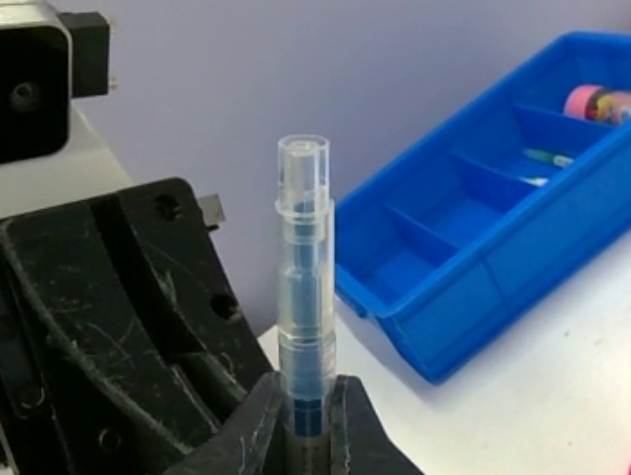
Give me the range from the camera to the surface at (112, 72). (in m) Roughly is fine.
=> 0.64 m
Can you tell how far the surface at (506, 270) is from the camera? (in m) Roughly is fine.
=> 0.53 m
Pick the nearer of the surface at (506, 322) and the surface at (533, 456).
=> the surface at (533, 456)
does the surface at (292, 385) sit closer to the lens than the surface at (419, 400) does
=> yes
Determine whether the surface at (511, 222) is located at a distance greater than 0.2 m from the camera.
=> yes
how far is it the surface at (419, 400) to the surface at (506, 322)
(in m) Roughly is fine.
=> 0.09 m
